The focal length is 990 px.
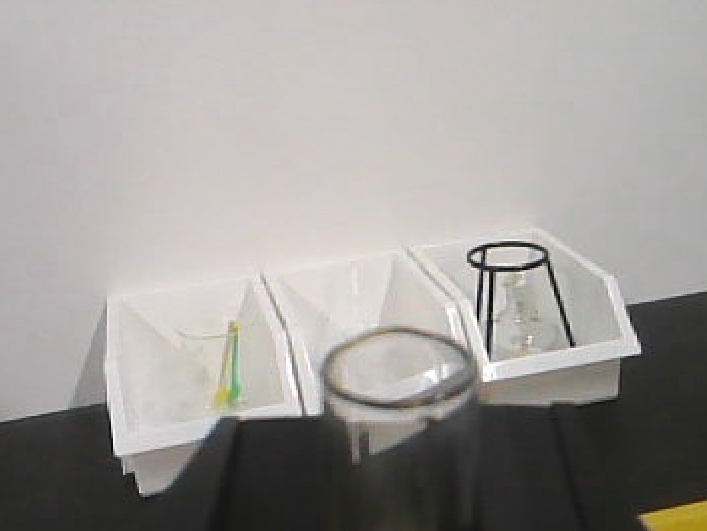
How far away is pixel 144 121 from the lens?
96.8 cm

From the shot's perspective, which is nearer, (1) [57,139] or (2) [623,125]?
(1) [57,139]

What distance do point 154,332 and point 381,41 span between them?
0.375 meters

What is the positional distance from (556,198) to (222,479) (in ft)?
3.365

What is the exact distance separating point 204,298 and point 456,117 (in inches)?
12.71

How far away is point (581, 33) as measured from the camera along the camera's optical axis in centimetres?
104.6

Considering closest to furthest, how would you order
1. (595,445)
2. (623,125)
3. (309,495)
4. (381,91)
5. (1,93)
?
(309,495)
(595,445)
(1,93)
(381,91)
(623,125)

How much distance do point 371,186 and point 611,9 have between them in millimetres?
319

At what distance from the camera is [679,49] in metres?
1.077

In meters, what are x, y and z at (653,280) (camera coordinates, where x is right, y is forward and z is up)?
(0.351, 1.153, -0.018)

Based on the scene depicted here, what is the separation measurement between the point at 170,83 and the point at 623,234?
1.743 ft

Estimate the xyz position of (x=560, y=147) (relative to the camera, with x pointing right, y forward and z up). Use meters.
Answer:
(0.228, 1.078, 0.129)

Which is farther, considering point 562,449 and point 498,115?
point 498,115

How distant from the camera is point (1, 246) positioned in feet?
3.187

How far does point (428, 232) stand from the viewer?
1071mm

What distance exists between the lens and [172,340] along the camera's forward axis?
102.2 centimetres

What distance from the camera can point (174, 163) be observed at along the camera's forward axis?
3.238 ft

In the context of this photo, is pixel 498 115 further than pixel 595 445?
Yes

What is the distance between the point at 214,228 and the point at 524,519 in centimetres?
93.8

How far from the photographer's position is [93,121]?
95.7cm

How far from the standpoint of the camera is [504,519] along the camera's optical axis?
93mm

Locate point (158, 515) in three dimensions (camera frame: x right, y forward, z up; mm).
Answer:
(-19, 97, -24)

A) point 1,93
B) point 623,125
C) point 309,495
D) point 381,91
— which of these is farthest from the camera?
point 623,125
